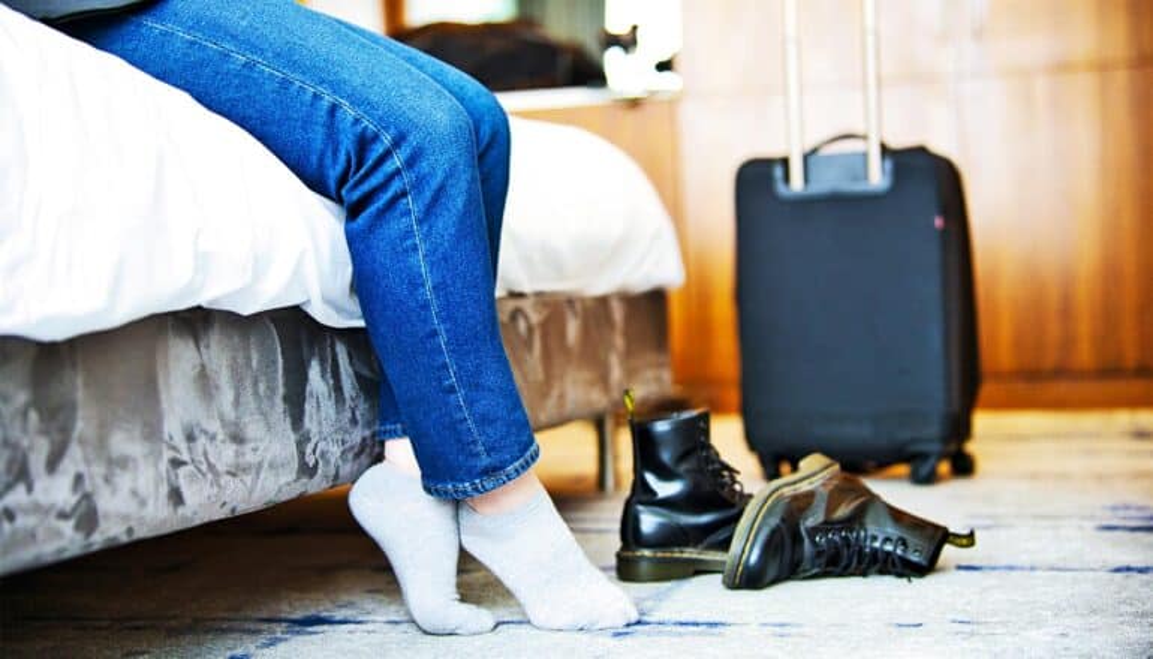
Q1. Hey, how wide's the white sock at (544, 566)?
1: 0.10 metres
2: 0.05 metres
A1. 1

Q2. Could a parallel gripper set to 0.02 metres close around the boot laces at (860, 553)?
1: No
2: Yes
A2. 1

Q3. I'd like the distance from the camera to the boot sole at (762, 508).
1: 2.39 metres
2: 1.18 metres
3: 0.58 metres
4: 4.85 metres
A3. 1

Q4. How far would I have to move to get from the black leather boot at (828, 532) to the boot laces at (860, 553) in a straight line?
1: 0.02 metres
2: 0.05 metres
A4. 2

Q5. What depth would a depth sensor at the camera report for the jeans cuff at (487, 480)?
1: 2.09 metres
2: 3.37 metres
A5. 1

